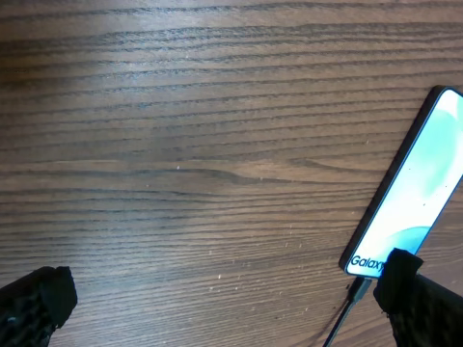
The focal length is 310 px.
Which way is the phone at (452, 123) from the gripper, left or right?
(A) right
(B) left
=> A
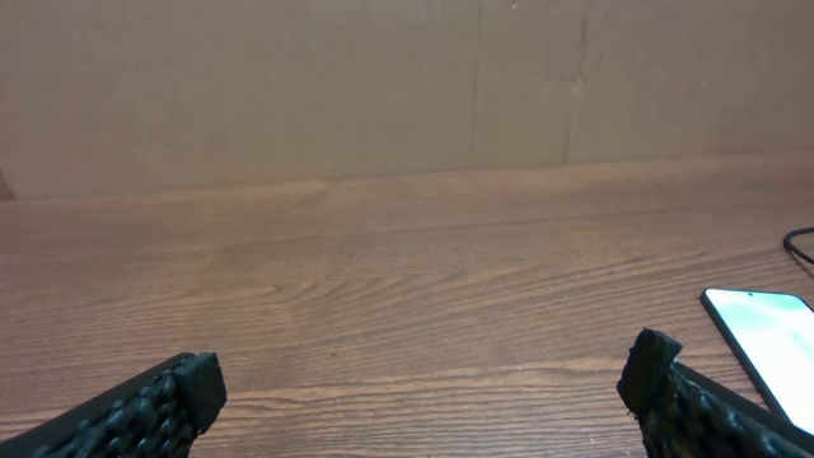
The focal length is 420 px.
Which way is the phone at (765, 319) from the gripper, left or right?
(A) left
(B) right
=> B
